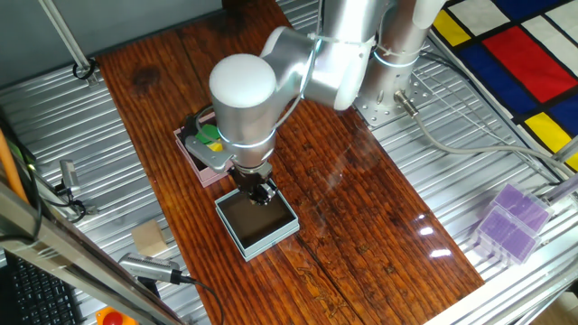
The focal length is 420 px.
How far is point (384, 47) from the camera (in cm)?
105.1
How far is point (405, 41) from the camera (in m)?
1.005
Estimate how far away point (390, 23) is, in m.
0.993
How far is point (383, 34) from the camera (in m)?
1.030
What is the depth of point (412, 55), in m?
1.058
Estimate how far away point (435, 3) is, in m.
0.906
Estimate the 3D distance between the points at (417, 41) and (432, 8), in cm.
11.1
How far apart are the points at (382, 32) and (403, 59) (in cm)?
9.0
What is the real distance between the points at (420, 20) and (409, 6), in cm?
4.6
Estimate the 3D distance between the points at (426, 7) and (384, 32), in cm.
14.1
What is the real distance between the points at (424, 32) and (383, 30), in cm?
9.6
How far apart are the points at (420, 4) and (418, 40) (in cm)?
13.3
